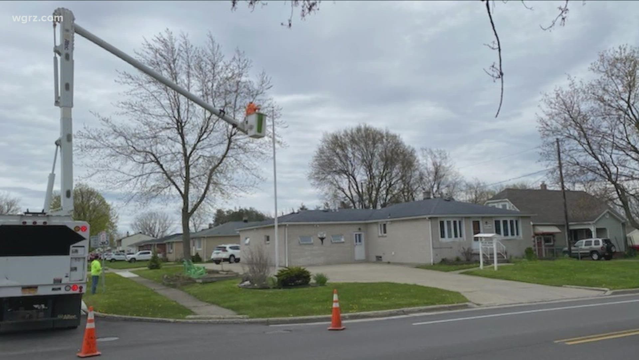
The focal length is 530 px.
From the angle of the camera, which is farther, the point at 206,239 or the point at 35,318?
the point at 206,239

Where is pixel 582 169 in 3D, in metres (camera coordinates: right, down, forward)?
(19.10, -0.74, 38.34)

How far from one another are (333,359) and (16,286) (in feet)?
25.2

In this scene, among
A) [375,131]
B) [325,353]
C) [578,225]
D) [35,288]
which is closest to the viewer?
[325,353]

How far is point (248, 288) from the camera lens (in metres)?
20.0

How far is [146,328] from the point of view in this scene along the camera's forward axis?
43.2 ft

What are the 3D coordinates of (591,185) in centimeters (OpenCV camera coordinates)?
(1952, 42, 3794)

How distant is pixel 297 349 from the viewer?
9.34 meters

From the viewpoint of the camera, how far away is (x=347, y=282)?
2214cm

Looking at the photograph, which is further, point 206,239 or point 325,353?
point 206,239

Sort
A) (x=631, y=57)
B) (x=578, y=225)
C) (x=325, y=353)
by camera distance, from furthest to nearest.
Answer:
(x=578, y=225), (x=631, y=57), (x=325, y=353)

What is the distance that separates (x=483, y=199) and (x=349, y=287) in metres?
63.3

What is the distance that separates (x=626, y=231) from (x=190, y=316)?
188ft

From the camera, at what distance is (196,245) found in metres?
61.4

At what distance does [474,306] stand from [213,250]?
3954 cm

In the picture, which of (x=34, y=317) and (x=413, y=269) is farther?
(x=413, y=269)

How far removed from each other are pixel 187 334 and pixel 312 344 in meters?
3.56

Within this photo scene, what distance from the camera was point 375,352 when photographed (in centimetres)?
884

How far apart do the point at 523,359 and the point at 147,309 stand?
11852 millimetres

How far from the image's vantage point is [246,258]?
22.7 meters

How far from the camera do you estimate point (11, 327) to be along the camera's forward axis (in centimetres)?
1311

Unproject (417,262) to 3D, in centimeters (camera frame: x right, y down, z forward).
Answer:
(613, 513, 3303)

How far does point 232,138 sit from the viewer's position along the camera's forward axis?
99.8ft
